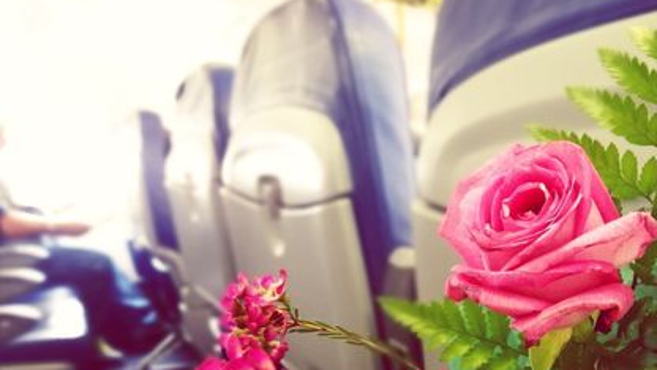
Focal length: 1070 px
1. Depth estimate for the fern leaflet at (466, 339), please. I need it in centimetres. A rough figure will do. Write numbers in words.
thirty-six centimetres
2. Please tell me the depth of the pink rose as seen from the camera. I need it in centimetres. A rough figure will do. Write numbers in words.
thirty-two centimetres
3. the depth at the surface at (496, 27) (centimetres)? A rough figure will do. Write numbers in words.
forty-eight centimetres
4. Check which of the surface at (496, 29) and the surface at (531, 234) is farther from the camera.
the surface at (496, 29)
